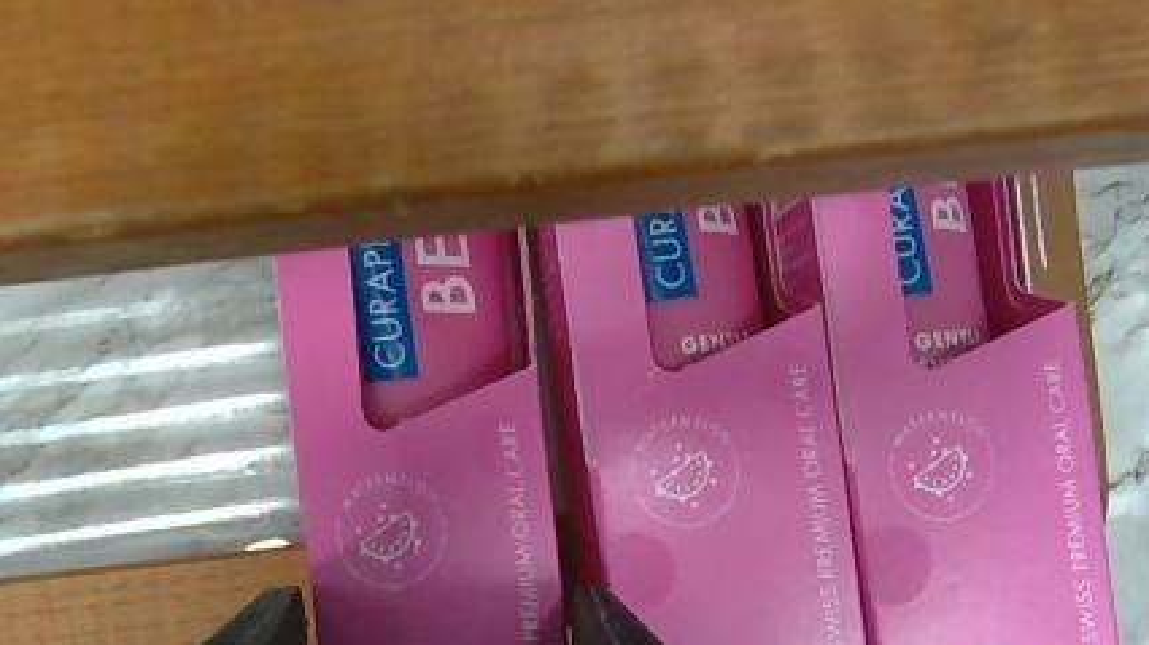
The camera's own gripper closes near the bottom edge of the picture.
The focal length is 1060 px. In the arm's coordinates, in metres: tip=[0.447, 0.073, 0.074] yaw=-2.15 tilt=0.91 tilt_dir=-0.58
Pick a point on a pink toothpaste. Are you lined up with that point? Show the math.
Pink toothpaste: at (697, 255)
Going straight down, the gripper lands at: (436, 618)
Error right in the image ≈ 0.038 m
Error up in the image ≈ 0.051 m
Image right, in the arm's axes = (cos(yaw), sin(yaw)) = (cos(-2.15), sin(-2.15)) = (-0.547, -0.837)
Image up, in the arm's axes = (-sin(yaw), cos(yaw)) = (0.837, -0.547)
Move = error right * image right + error up * image up = 0.038 * (-0.547, -0.837) + 0.051 * (0.837, -0.547) = (0.022, -0.060) m
Target = tip + move = (0.447, 0.073) + (0.022, -0.060) = (0.469, 0.013) m
Length of the move = sqrt(0.022^2 + (-0.060)^2) = 0.064 m
Lined up (within 0.02 m)? 0.064 >= 0.02, so no
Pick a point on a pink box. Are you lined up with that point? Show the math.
Pink box: at (427, 511)
Going straight down, the gripper lands at: (436, 618)
Error right in the image ≈ 0.000 m
Error up in the image ≈ 0.015 m
Image right, in the arm's axes = (cos(yaw), sin(yaw)) = (cos(-2.15), sin(-2.15)) = (-0.547, -0.837)
Image up, in the arm's axes = (-sin(yaw), cos(yaw)) = (0.837, -0.547)
Move = error right * image right + error up * image up = 0.000 * (-0.547, -0.837) + 0.015 * (0.837, -0.547) = (0.013, -0.008) m
Target = tip + move = (0.447, 0.073) + (0.013, -0.008) = (0.460, 0.065) m
Length of the move = sqrt(0.013^2 + (-0.008)^2) = 0.015 m
Lined up (within 0.02 m)? 0.015 < 0.02, so yes
